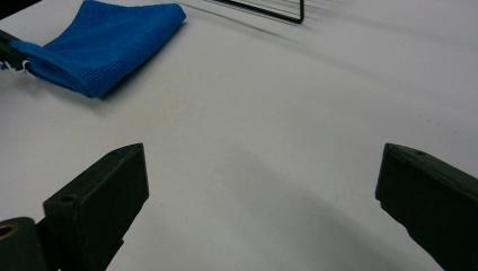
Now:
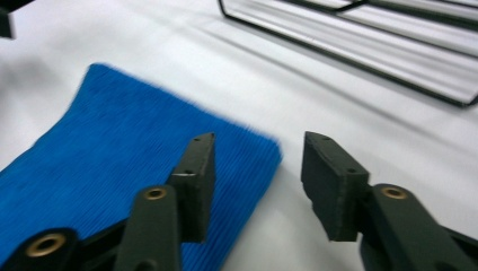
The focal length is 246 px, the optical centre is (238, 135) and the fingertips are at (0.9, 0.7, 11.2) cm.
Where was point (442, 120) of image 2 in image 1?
[288, 29]
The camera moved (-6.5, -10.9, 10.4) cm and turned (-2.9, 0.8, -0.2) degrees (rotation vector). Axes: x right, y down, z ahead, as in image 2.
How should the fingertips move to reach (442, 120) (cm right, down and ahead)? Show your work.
Same point in image 1: (288, 29)
Lens distortion: small
Corrected for the turn = (288, 29) rotated by (2.9, -0.8, 0.2) degrees = (286, 14)
Shift in x = 286 - 442 = -156 px
Pixels from centre = 286 - 238 = 48 px
Depth = (focal length · move right - pixels from centre · move ahead) / shift = (246 · (-6.5) - 48 · 10.4) / (-156) = (-1599 - 499.2) / (-156) = -2098.2 / (-156) = 13.4 cm
Right of the camera = (x - centre x) · depth / focal length = (442 - 238) · 13.4 / 246 = 11.1 cm
Down from the camera = (y - centre y) · depth / focal length = (120 - 135) · 13.4 / 246 = -0.8 cm
Offset = (right, down, depth) - fingertips = (11.1, -0.8, 13.4) - (0.9, 0.7, 11.2) = (10.2, -1.5, 2.2) cm
Would closing now pinch that exact spot? no
